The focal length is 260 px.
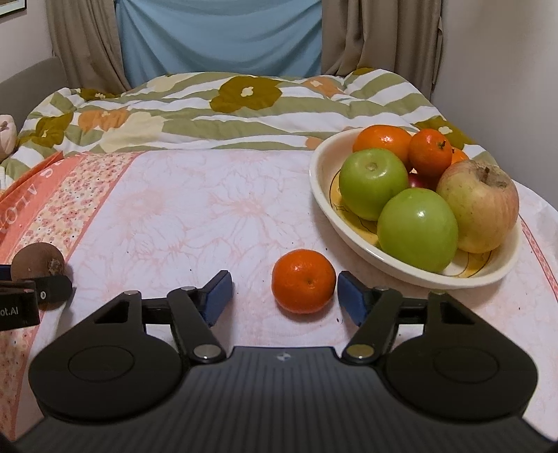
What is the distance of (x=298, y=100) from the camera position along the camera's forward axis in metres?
0.744

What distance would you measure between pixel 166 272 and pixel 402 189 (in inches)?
6.91

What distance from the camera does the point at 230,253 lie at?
18.1cm

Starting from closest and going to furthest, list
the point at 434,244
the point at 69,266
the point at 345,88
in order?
1. the point at 434,244
2. the point at 69,266
3. the point at 345,88

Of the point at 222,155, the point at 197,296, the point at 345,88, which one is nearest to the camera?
the point at 197,296

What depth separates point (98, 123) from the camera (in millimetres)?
741

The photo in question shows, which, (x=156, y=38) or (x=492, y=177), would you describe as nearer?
(x=492, y=177)

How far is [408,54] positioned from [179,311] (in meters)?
1.469

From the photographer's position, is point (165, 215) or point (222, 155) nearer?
point (165, 215)

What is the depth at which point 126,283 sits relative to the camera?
0.517 feet

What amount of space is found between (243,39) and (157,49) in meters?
0.503

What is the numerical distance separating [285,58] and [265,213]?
1.342m

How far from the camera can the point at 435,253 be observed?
130mm

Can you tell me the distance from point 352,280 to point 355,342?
0.059m

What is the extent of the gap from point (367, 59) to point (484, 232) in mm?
1137

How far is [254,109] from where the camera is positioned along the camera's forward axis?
0.761m

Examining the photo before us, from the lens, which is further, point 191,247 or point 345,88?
point 345,88

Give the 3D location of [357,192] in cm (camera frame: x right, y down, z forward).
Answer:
(5.2, -1.7, 17.8)

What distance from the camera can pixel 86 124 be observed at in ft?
2.384

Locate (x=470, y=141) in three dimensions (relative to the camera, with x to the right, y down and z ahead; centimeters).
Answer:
(58.6, -23.7, 63.5)

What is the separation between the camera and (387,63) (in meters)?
1.024

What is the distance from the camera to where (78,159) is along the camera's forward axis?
0.288 m

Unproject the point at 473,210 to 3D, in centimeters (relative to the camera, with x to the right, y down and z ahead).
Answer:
(12.4, -0.4, 13.7)
